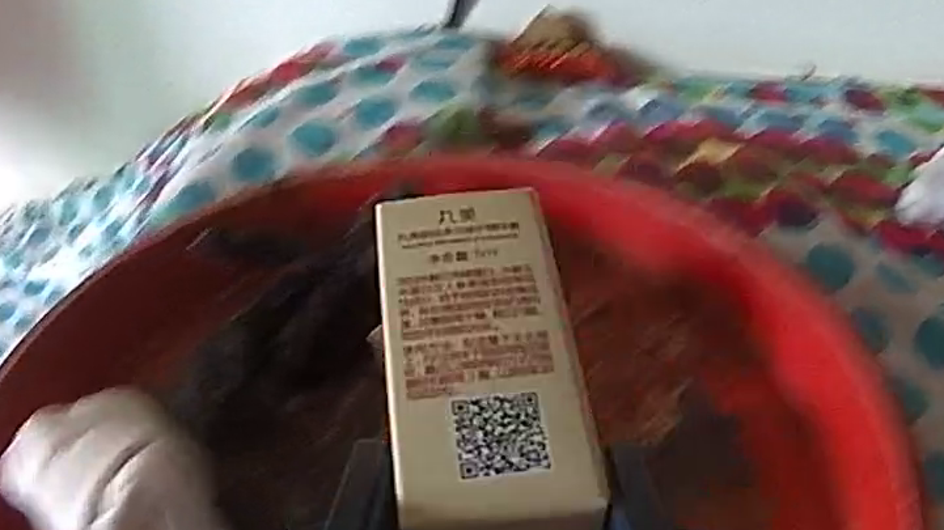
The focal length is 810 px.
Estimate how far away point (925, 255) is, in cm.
34.5
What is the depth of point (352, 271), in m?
0.306
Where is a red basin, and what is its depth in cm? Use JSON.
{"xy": [822, 393], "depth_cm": 26.9}
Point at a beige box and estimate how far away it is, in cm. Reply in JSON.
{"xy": [483, 378], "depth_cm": 12.4}
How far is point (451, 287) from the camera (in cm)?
13.5
